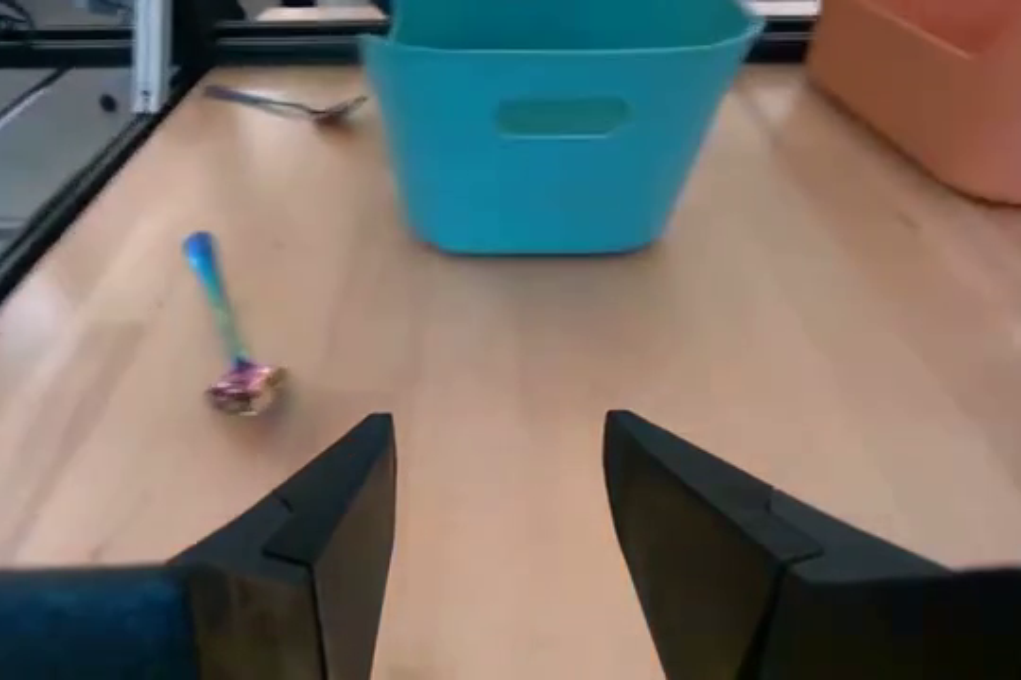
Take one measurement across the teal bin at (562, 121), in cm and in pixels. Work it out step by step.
True size ≈ 15.3 cm
Edge pixels: (384, 127), (708, 127)
Size in pixels = 708 - 384 = 324 px
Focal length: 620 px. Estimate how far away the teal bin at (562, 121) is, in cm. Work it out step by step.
Depth = focal length · true size / size in pixels = 620 · 15.3 / 324 = 29.3 cm
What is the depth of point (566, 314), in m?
0.314
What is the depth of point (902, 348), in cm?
28.9
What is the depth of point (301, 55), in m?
0.597
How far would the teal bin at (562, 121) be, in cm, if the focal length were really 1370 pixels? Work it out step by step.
Depth = focal length · true size / size in pixels = 1370 · 15.3 / 324 = 64.7 cm
